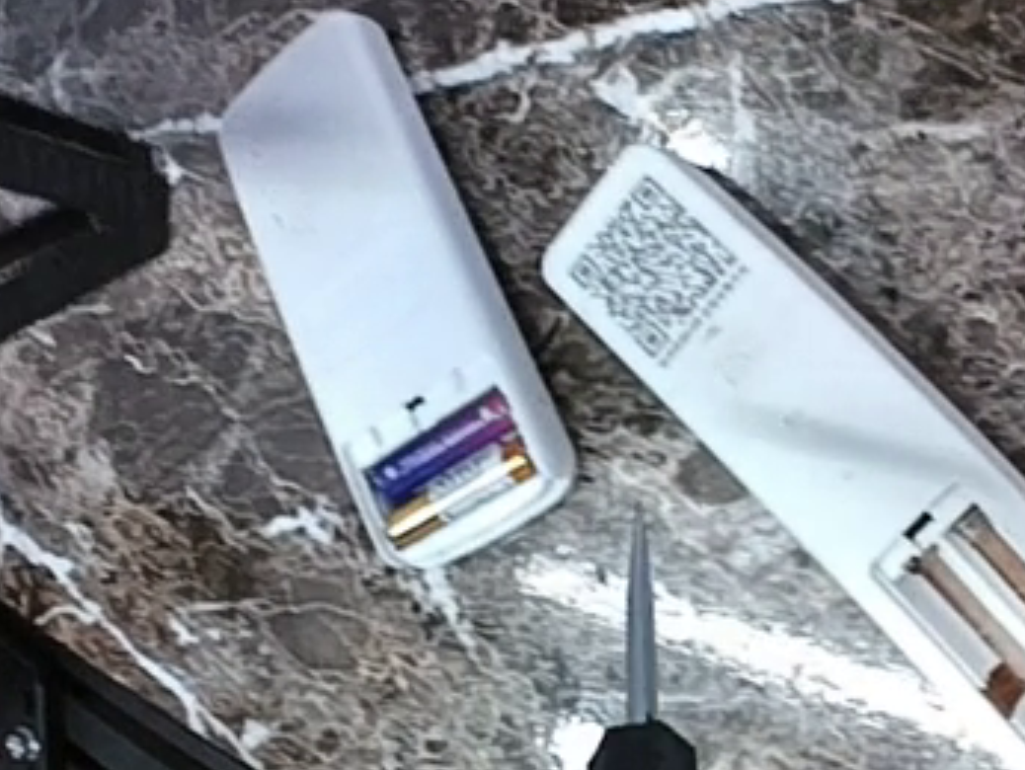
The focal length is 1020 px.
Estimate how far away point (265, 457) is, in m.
0.268
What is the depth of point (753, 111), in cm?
19.4
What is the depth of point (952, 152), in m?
0.178
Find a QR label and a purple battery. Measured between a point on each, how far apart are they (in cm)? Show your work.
QR label: at (656, 265), depth ≈ 18.5 cm
Purple battery: at (484, 422), depth ≈ 21.6 cm
Gap in the image plane ≈ 4.5 cm
Depth gap = 21.6 − 18.5 = 3.1 cm
Distance = √(gap in the image plane² + depth gap²) = √(4.5² + 3.1²) = 5.5 cm
